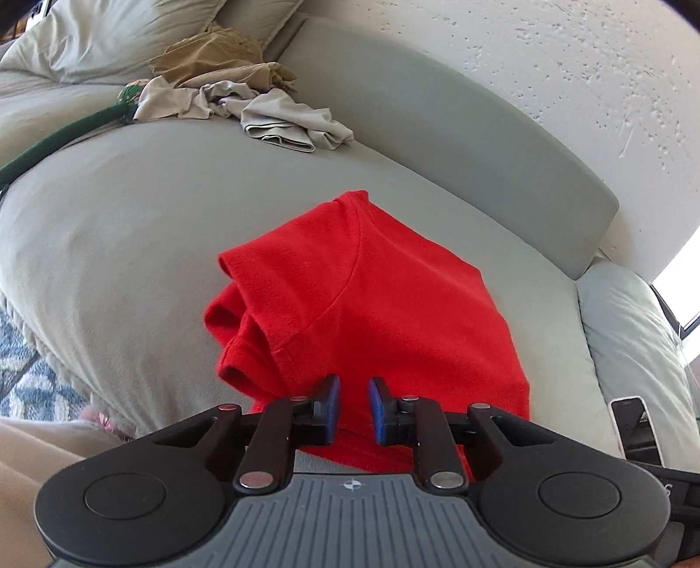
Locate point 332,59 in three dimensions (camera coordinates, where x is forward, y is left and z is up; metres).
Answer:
(0.568, 0.046, 0.554)

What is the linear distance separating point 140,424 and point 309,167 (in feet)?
1.19

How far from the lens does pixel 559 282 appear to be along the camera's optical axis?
0.55 m

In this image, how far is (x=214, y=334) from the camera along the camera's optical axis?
15.9 centimetres

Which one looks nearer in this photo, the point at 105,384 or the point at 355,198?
the point at 105,384

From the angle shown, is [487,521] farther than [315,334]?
No

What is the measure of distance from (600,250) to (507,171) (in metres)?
0.43

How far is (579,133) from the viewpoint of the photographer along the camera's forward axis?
57.8 centimetres

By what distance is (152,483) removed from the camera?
0.166 ft

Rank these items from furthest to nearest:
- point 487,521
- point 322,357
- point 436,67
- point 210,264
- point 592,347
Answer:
point 436,67, point 592,347, point 210,264, point 322,357, point 487,521

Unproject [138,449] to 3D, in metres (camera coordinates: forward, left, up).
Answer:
(0.060, 0.052, -0.035)

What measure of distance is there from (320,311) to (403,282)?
0.08 metres

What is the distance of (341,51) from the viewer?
1.838ft

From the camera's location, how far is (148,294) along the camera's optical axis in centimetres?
16.5

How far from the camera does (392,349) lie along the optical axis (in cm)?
17.7

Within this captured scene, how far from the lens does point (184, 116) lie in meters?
0.38

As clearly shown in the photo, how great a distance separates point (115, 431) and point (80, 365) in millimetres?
59

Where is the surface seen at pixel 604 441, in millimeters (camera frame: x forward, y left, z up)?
(272, -297, -160)

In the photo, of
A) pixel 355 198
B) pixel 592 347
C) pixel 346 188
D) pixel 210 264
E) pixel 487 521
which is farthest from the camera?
pixel 592 347

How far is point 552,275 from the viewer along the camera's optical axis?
21.79 inches

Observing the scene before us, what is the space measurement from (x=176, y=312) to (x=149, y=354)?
30 millimetres

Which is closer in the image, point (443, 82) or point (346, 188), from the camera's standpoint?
point (346, 188)

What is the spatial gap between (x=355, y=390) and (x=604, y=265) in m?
0.78
